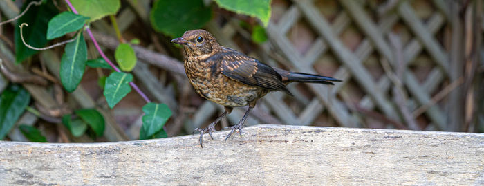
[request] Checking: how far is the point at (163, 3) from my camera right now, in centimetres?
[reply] About 109.4 centimetres
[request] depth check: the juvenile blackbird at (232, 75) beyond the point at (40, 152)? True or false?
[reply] True
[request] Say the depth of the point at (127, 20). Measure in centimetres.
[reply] About 113.5 centimetres
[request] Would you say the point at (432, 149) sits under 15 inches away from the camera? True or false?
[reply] False
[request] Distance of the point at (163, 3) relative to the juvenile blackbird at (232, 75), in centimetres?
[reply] About 27.8 centimetres
